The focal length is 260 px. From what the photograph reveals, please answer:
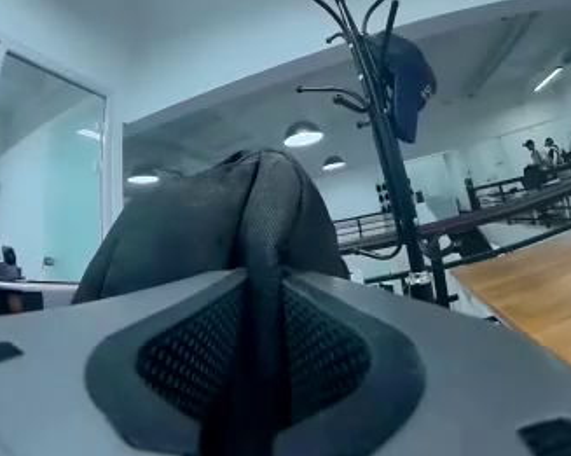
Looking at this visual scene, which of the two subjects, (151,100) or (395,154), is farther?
(151,100)

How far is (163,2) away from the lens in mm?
1725

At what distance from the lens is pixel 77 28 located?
4.166ft

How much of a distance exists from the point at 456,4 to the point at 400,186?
5.316ft

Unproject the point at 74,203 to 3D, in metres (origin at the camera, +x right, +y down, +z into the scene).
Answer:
(-1.605, -0.084, 1.700)

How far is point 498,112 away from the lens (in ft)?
14.510

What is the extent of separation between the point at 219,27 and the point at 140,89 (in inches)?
34.75

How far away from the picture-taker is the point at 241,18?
1.532 metres

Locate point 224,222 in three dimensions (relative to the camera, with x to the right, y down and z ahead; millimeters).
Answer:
(-29, -2, 124)

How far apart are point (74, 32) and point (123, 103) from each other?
2.351ft

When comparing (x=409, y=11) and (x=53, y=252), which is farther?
(x=53, y=252)

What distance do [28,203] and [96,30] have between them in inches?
59.71

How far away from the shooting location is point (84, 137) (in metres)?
1.655

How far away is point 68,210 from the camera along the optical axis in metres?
1.709

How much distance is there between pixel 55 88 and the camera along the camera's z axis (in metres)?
1.312

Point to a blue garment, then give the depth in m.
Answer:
(404, 89), 0.451 m

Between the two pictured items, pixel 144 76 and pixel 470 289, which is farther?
pixel 144 76

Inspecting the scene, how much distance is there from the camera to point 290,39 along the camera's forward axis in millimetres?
1450
